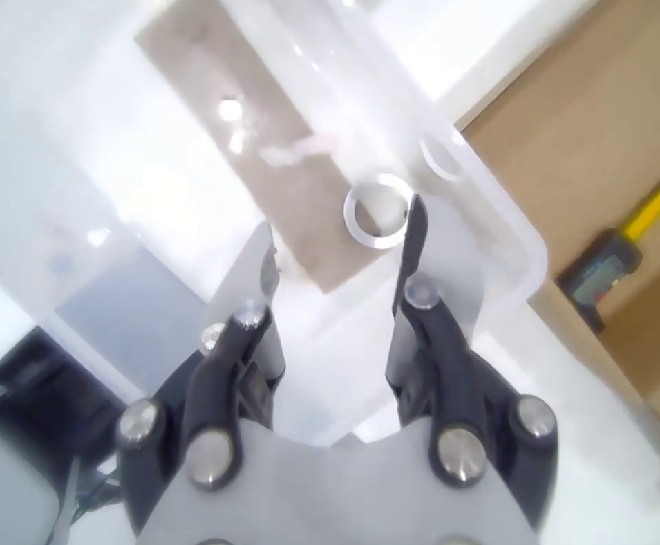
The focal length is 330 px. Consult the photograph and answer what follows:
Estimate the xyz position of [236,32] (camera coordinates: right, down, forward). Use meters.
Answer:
(-0.062, -0.153, 0.196)

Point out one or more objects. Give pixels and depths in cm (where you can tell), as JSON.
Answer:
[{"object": "clear plastic bin", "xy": [464, 153]}, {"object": "clear ring", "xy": [350, 212]}, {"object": "brown strip", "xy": [240, 84], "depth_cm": 20.6}]

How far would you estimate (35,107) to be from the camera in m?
0.21

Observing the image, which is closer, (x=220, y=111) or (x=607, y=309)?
(x=220, y=111)

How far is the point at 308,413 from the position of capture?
265 millimetres

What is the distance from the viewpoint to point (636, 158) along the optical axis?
0.22 metres

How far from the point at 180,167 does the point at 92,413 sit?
28.52 inches

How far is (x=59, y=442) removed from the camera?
25.70 inches

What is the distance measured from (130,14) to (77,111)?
0.07m

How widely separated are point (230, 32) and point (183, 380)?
8.41 inches

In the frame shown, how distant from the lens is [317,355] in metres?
0.27

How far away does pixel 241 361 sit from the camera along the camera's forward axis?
0.08 metres

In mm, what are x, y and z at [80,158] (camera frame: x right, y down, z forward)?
(-175, -78, 224)

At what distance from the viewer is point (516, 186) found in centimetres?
22.5

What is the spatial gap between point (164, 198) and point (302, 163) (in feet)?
0.33

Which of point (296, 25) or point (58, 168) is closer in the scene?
point (296, 25)

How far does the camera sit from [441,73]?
8.00 inches

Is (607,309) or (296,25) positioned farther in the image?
(607,309)
